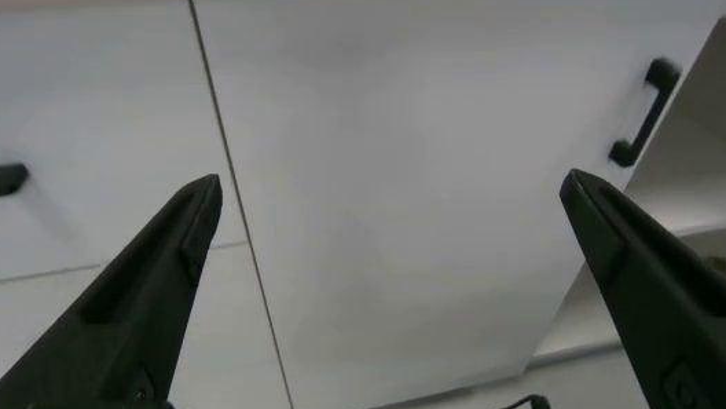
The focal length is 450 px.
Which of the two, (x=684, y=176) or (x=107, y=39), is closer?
(x=107, y=39)

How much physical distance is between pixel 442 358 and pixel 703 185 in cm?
45.9

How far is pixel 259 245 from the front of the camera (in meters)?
0.411

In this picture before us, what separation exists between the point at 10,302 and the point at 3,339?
2.22 inches

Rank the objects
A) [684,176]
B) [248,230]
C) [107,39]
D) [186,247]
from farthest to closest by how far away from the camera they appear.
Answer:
1. [684,176]
2. [248,230]
3. [107,39]
4. [186,247]

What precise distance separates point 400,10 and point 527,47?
105 millimetres

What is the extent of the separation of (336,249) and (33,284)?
26.3cm

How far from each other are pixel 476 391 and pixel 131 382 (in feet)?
2.806

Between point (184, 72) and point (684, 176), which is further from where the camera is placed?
point (684, 176)

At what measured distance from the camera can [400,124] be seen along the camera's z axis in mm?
356

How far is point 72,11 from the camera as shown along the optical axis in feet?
0.830

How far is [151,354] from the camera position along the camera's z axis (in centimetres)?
8.2

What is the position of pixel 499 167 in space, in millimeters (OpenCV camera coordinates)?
(125, -34, 413)

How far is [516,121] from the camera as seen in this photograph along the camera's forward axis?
38.1cm

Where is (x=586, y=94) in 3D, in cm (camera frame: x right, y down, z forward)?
(18.7, -9.2, 37.8)

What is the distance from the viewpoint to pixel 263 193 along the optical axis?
372mm

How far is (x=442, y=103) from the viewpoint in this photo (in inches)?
13.84

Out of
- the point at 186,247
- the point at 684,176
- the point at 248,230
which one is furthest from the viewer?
the point at 684,176

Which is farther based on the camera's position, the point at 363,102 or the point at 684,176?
the point at 684,176

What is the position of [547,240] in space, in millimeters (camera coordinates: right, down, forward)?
(208, 40, 506)

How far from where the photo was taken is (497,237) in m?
0.484

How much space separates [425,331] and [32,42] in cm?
49.3

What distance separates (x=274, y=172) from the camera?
36.0 cm
